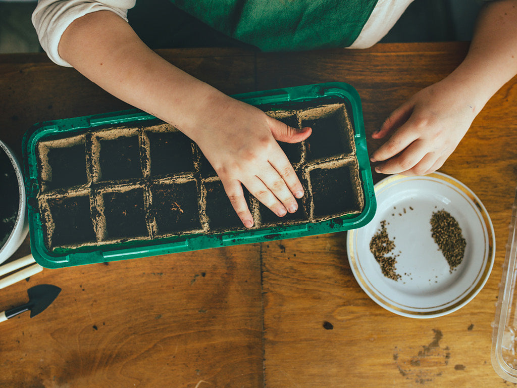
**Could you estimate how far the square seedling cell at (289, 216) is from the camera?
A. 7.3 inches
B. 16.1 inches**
B

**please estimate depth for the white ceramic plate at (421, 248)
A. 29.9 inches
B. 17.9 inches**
B

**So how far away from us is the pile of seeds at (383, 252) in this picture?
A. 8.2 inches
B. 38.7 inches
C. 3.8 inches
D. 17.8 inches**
D

